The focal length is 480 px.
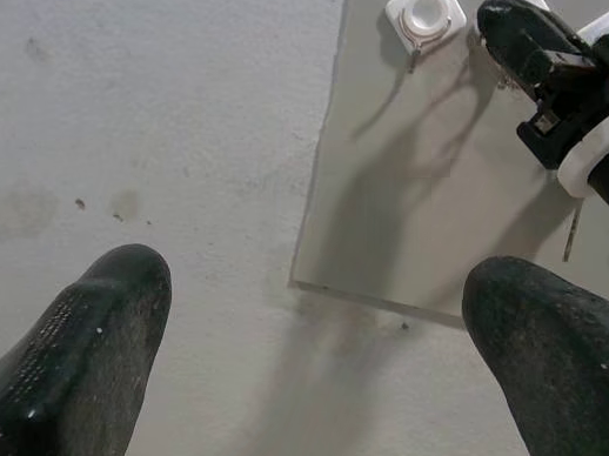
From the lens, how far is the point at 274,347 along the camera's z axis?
0.379m

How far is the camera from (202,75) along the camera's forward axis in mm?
347

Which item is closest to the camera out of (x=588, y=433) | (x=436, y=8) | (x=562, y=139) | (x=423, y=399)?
(x=588, y=433)

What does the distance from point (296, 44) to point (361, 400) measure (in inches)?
10.84

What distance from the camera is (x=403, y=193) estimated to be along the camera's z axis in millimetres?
345

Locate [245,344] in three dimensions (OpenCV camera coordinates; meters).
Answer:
(-0.048, 0.095, 0.382)

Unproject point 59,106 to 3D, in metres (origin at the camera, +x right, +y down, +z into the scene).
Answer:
(-0.190, -0.094, 0.362)

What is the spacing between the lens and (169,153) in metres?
0.359

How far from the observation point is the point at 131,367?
7.8cm

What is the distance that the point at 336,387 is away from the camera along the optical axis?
0.380 meters

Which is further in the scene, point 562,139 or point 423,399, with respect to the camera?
point 423,399

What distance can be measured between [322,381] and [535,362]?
319mm

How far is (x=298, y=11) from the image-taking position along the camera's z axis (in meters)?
0.332

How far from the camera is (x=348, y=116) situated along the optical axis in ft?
1.117

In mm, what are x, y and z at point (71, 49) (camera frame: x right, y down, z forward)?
(-176, -134, 353)

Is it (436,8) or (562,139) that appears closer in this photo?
(562,139)

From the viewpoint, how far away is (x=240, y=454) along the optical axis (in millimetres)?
401

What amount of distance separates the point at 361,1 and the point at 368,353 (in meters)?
0.256

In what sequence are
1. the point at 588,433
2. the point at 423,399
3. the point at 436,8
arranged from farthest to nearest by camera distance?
the point at 423,399 → the point at 436,8 → the point at 588,433

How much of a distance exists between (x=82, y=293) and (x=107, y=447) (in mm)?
23

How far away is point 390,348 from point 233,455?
0.546 feet

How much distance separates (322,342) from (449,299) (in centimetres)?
10.2

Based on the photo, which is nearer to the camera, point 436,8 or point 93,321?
point 93,321
